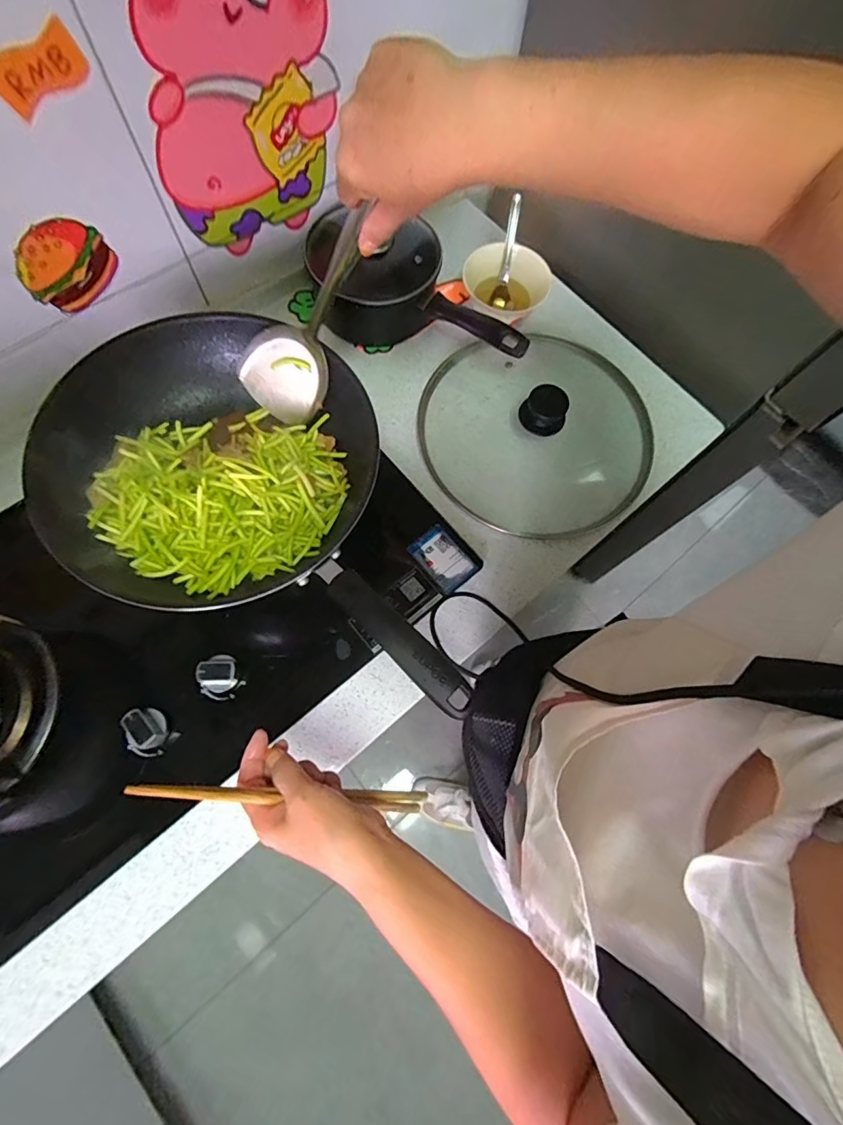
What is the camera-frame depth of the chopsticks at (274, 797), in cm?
37.3
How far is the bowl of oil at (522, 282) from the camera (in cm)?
70.8
